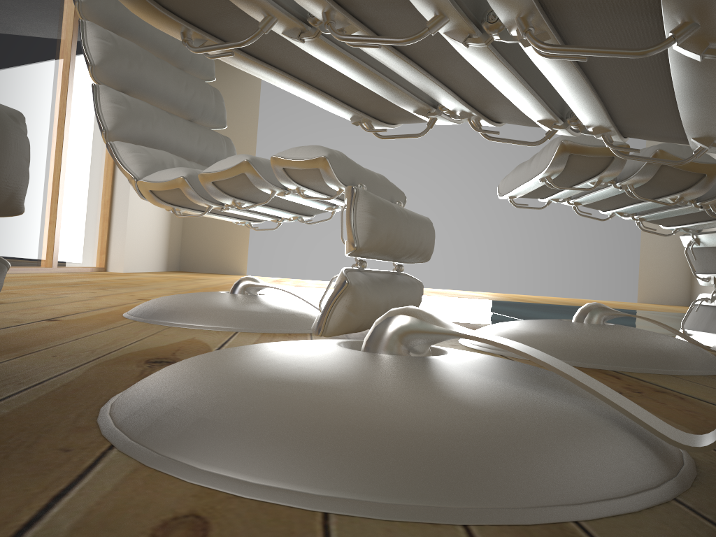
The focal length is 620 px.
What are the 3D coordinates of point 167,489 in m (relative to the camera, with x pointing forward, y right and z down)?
(0.38, -0.12, 0.15)

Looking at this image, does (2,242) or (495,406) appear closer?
(495,406)

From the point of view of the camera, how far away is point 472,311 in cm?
271

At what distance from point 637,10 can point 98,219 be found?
4665 millimetres

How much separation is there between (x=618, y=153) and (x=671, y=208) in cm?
73

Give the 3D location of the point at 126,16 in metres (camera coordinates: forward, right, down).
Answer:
(1.53, -0.57, -0.58)

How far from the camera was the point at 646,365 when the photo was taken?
1.09m

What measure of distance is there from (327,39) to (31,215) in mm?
3399

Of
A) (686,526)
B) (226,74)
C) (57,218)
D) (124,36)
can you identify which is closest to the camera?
(686,526)

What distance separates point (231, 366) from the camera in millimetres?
544

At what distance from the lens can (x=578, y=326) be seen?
1.27 metres

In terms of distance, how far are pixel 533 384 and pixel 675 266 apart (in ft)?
25.3

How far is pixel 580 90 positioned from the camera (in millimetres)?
544

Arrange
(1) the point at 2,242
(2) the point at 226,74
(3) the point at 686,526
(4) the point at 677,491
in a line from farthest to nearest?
(2) the point at 226,74
(1) the point at 2,242
(4) the point at 677,491
(3) the point at 686,526

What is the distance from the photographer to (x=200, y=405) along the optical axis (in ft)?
1.54

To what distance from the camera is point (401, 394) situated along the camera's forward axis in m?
0.47

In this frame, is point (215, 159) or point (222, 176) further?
point (215, 159)

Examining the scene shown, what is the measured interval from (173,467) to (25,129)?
48 cm

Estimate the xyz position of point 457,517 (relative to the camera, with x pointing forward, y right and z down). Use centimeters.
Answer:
(36, 6, 16)

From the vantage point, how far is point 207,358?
0.60 metres

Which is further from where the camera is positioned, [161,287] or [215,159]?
[161,287]

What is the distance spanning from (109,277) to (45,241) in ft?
1.54

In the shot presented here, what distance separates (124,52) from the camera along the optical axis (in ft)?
4.78
